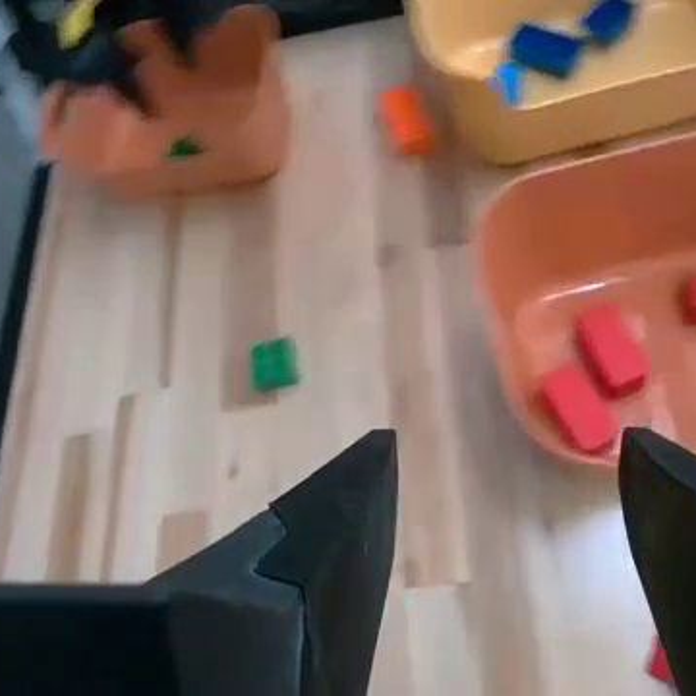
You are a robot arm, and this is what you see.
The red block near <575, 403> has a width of 34 millimeters.
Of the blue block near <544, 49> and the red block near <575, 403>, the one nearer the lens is the red block.
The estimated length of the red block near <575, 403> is 60 millimeters.
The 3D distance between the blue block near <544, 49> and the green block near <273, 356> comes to 359 millimeters.
